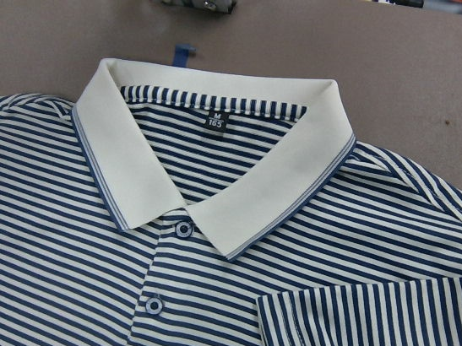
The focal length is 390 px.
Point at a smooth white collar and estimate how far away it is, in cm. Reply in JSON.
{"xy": [138, 190], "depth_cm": 25.4}
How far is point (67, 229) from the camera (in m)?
0.260
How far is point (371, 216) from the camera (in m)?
0.245
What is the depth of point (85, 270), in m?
0.254
